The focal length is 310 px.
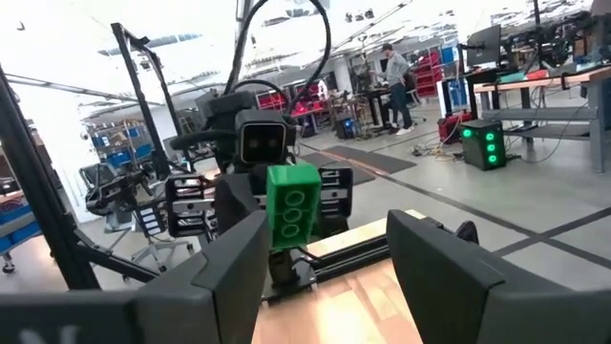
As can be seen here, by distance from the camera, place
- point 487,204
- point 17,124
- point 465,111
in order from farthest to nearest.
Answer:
point 465,111 > point 487,204 > point 17,124

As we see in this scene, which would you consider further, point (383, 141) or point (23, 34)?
point (383, 141)

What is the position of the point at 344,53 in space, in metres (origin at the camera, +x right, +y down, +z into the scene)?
(0.763, -2.224, 5.884)

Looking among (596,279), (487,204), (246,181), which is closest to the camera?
(246,181)

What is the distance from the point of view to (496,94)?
3.579 m

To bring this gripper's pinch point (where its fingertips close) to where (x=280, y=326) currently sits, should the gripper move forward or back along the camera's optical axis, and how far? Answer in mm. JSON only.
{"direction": "forward", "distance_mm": 451}

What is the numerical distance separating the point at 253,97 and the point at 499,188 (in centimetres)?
305.2

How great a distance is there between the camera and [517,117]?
3.232 m

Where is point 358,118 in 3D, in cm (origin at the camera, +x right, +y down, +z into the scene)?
(110.3, -104.7, 628.2)

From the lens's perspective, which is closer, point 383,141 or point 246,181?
point 246,181

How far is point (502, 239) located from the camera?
2.036 meters

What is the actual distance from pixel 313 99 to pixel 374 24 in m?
1.788

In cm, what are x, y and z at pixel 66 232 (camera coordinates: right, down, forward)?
(-42.7, 11.3, 54.7)

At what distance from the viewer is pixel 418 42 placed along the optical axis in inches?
225.63

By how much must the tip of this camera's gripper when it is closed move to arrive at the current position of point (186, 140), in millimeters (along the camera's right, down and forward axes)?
(-148, -52, 250)

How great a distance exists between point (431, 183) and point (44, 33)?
5344 mm

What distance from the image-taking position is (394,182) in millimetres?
3646

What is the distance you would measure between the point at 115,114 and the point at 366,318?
18.279 ft

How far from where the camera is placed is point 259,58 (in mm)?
5473

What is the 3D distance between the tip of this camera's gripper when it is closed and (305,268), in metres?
0.598

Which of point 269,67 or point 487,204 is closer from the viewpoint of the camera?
point 487,204

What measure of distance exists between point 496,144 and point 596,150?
2.657 feet

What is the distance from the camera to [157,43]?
4.942m

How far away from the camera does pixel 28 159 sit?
519 millimetres

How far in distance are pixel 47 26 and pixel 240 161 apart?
5457mm

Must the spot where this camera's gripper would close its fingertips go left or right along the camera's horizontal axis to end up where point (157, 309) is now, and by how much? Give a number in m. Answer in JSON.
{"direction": "left", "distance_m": 0.028}

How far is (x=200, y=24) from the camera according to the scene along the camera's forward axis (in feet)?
15.859
